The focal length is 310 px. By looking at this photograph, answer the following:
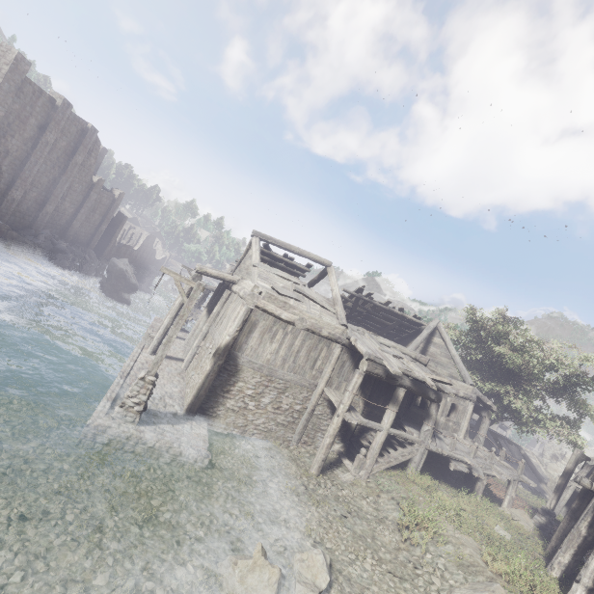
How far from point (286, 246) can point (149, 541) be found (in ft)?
46.1

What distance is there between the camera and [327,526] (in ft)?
31.6

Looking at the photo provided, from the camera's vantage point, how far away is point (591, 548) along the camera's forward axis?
12.1 m

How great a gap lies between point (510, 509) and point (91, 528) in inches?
760

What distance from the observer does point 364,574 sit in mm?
8137

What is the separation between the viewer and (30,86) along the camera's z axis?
80.2 ft

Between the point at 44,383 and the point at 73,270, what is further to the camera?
the point at 73,270

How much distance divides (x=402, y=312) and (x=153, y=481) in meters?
17.9

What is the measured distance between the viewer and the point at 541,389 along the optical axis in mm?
24042

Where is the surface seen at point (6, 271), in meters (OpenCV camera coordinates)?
(-19.43, -1.69, 20.42)

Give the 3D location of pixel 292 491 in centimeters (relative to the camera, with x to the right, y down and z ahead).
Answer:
(-16, 688, 1090)

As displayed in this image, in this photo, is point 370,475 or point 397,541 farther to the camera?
point 370,475

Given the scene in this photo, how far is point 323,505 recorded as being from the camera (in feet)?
34.9

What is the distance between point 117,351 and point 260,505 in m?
12.8

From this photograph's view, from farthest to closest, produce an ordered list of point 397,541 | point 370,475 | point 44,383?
point 370,475, point 44,383, point 397,541

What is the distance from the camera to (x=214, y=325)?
16.6 m

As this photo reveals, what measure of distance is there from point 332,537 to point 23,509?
306 inches

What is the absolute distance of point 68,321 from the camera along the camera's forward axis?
18.6m

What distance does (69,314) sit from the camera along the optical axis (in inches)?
779

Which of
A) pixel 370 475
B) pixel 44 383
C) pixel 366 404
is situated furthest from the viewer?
pixel 366 404

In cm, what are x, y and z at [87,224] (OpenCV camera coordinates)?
(-2672, -924, 3903)

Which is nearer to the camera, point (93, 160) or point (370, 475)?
point (370, 475)

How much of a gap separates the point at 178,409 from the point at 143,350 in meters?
5.48
